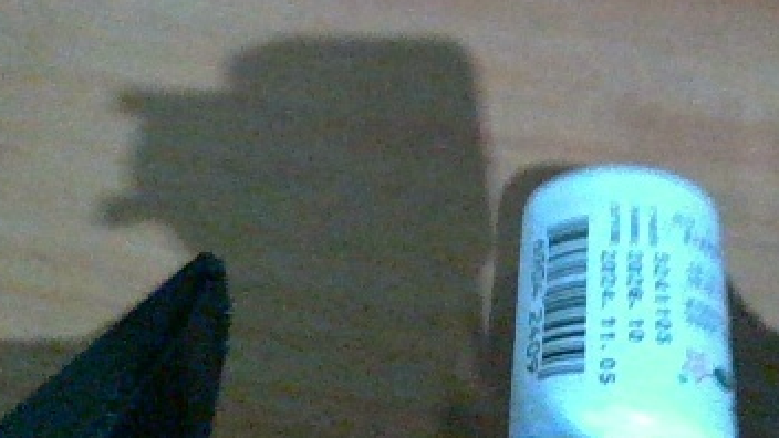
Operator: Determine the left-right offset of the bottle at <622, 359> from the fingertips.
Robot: 1.2 cm right to line up with the bottle at <622, 359>.
